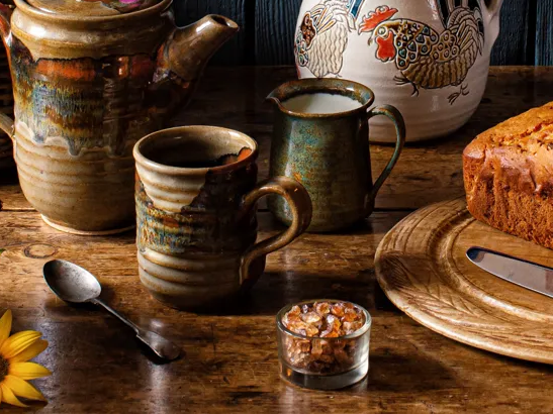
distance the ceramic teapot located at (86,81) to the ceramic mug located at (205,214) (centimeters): 11.7
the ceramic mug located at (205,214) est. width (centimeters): 9.2
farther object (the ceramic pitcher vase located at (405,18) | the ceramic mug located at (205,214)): ceramic pitcher vase
